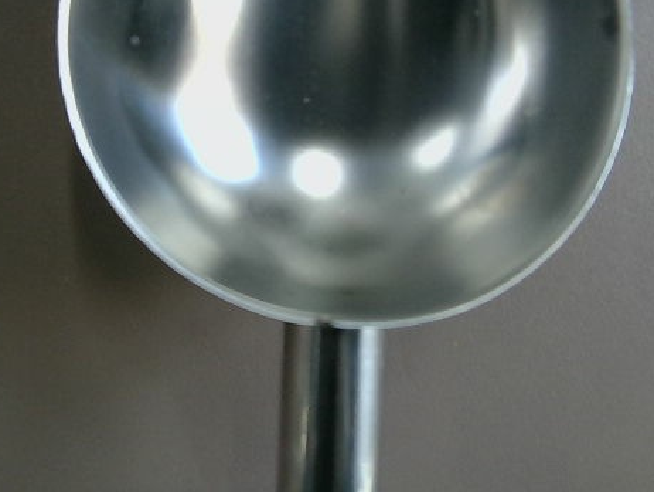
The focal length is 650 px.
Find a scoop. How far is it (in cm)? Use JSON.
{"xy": [344, 71], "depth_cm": 14.2}
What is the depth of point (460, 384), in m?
0.167
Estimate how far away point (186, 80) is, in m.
0.137
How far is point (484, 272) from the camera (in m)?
0.136
